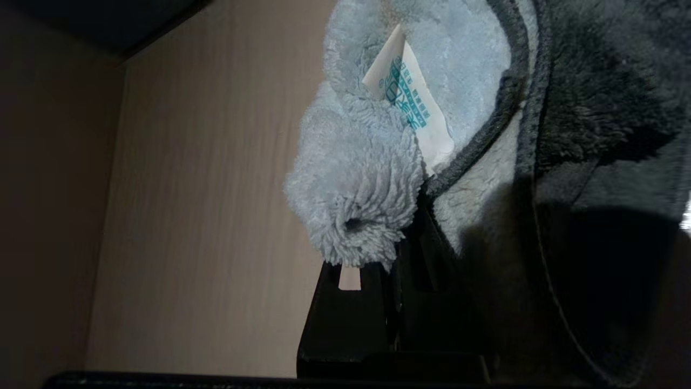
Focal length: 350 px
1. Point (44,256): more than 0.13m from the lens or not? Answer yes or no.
Yes
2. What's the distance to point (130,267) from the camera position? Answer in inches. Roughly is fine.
Approximately 11in
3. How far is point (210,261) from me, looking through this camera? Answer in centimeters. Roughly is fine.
Approximately 22cm
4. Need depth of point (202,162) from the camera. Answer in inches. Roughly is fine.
Approximately 10in
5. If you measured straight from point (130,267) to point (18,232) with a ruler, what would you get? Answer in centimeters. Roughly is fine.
Approximately 10cm
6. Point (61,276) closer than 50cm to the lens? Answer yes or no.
Yes
